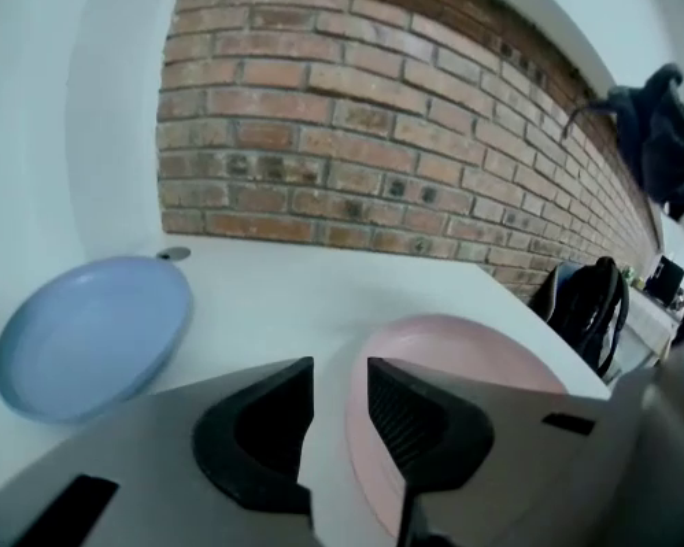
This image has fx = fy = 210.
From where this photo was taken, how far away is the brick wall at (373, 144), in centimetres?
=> The brick wall at (373, 144) sits about 35.8 cm away.
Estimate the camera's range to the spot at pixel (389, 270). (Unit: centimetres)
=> 41.6 cm.
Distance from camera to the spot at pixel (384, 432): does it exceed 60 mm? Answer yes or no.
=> Yes
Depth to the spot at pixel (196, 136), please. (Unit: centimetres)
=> That's 29.5 cm.
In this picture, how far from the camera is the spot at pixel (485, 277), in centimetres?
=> The spot at pixel (485, 277) sits about 47.7 cm away.
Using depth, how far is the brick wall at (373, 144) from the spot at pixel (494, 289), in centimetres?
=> Around 41.9 cm.
